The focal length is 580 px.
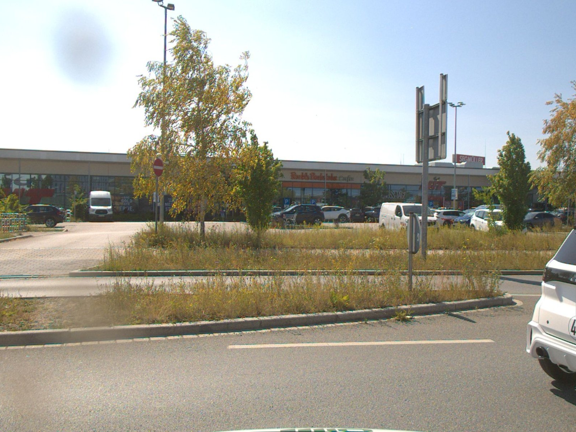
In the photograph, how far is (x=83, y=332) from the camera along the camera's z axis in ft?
20.5

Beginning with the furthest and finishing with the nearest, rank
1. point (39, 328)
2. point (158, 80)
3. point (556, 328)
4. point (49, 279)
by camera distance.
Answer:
point (158, 80), point (49, 279), point (39, 328), point (556, 328)

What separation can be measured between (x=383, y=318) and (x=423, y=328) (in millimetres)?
654

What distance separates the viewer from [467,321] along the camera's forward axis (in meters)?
7.66

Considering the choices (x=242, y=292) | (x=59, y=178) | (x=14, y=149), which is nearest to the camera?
(x=242, y=292)

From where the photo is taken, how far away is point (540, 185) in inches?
939

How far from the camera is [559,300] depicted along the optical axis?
4.08 meters

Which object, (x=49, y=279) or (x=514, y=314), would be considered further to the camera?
(x=49, y=279)

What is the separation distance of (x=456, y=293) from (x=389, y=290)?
52.9 inches

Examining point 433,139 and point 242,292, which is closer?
point 242,292

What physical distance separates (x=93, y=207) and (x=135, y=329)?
159 ft

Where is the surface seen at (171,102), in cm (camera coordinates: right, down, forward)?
(-413, -385, 2066)

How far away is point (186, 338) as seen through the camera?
642 cm

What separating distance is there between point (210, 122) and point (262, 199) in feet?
24.4

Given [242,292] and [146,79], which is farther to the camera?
[146,79]

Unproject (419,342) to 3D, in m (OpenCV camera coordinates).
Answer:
(1.45, 1.33, 6.36)

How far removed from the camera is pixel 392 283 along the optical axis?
8813 millimetres

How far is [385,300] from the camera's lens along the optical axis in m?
8.11

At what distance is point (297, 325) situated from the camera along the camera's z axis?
280 inches

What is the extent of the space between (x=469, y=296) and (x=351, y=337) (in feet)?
10.1

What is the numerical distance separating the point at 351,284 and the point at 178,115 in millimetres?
15568

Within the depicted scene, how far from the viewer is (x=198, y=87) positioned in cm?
2076

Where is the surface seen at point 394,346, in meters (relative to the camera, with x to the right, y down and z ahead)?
(1.16, 1.35, 6.32)
